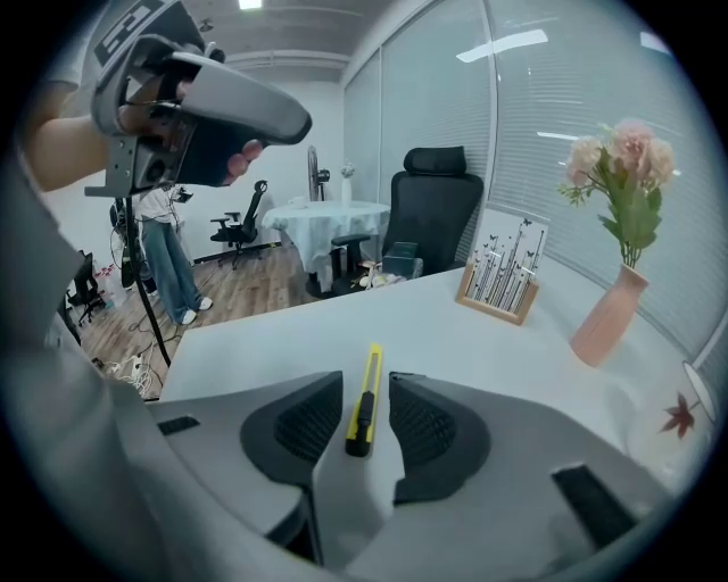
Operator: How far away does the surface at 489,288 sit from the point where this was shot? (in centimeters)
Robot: The surface at 489,288 appears at a camera distance of 20.9 cm.
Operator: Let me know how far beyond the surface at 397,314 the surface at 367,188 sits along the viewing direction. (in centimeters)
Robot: The difference in camera distance, the surface at 367,188 minus the surface at 397,314, is 151.0 cm.
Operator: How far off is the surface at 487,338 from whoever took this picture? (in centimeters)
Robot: The camera's distance to the surface at 487,338 comes out to 17.6 cm.
